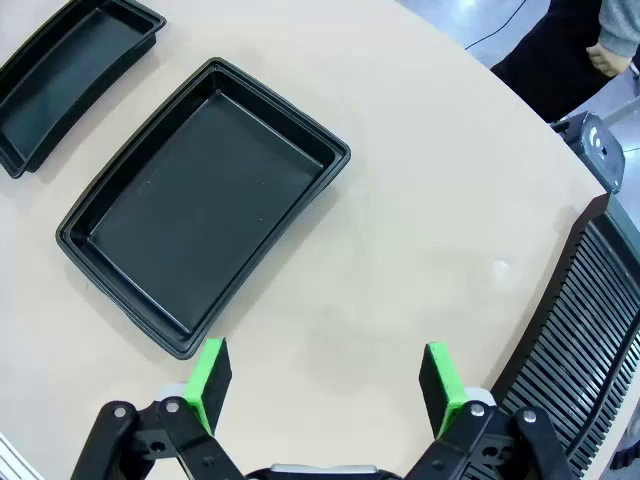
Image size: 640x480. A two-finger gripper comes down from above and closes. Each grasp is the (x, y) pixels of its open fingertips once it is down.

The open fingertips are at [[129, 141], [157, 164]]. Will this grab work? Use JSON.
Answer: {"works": true}

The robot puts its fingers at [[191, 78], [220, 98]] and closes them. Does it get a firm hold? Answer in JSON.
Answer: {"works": false, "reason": "off_balance"}

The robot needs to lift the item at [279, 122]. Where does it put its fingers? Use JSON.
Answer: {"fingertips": [[120, 136], [165, 173]]}

